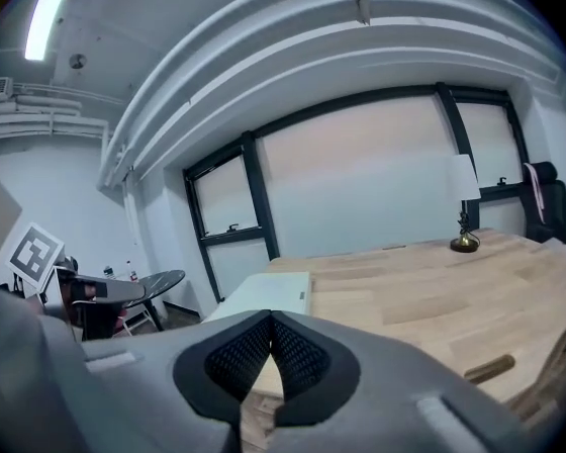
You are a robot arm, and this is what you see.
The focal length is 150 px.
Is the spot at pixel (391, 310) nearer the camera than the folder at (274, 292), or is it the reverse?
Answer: spot at pixel (391, 310)
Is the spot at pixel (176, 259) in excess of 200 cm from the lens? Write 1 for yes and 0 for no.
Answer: 0
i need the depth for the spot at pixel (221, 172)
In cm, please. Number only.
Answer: 138.0
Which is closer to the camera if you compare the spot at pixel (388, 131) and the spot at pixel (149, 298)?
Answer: spot at pixel (149, 298)
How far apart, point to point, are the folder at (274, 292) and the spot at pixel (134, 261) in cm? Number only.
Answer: 198.1
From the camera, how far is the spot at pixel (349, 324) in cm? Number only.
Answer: 30.2
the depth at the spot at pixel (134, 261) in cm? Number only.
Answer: 134.4
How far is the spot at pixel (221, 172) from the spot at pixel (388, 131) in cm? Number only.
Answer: 142.6
